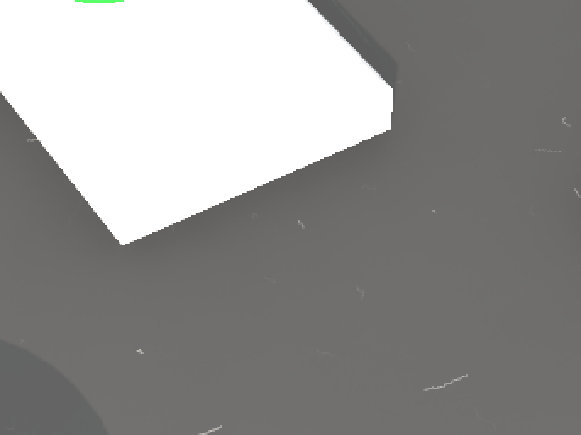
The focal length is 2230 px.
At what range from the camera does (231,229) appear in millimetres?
444

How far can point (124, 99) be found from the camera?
17.63 inches

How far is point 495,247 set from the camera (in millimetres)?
441

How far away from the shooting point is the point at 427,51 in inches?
18.95

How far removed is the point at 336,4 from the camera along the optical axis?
492 millimetres

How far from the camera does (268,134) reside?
1.452 ft

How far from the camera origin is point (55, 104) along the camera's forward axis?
44.6 cm

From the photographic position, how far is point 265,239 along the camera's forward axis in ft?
1.450

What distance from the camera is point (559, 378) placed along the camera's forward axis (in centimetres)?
41.8
